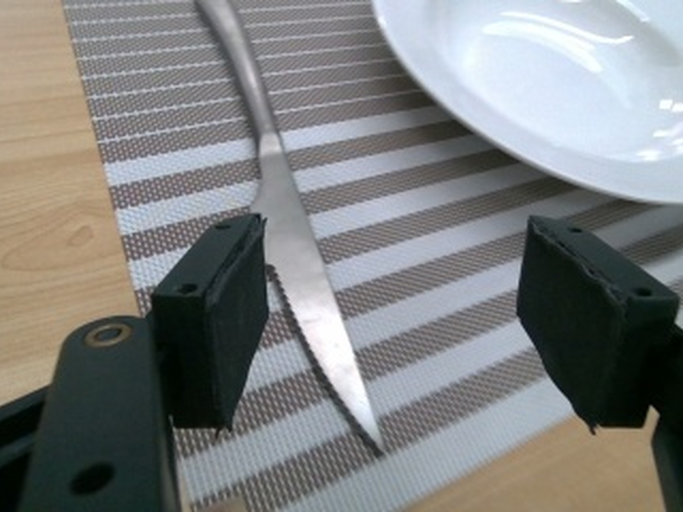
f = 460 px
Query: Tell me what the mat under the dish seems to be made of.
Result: It seems to be made of a woven synthetic material.
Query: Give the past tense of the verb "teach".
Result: Taught
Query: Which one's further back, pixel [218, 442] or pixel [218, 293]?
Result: pixel [218, 442]
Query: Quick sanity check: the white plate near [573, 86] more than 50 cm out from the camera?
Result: no
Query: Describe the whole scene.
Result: A metal knife with a serrated edge lies on a striped placemat, next to a shiny white dish at the upper right. The placemat rests on a light wood-look surface. Two black gripper fingers reach into view from the left and right sides.
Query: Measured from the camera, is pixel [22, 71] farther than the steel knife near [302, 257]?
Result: yes
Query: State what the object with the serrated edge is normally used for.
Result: It is normally used for cutting food at a meal.
